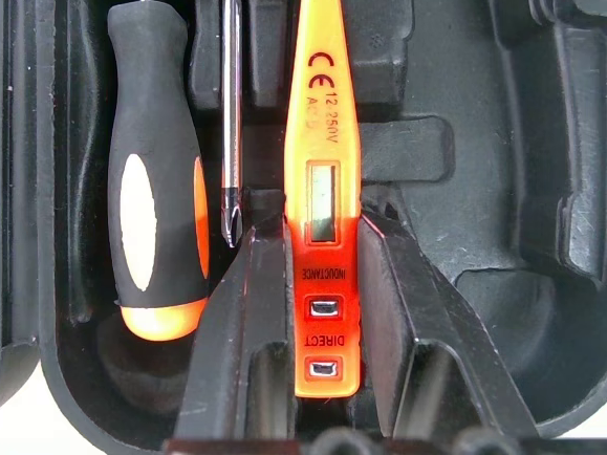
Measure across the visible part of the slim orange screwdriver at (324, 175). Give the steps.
Actual size: about 1.7 cm
Edges: (285, 175), (360, 175)
Apparent size = 360 - 285 = 75 px
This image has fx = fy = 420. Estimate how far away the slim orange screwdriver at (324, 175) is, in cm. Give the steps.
Distance = focal length * actual size / apparent size = 420 * 1.7 / 75 = 9.5 cm
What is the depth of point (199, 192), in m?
0.102
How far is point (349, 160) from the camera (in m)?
0.093
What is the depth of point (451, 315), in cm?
6.4
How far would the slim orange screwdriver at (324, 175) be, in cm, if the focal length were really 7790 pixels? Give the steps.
Distance = focal length * actual size / apparent size = 7790 * 1.7 / 75 = 176.6 cm
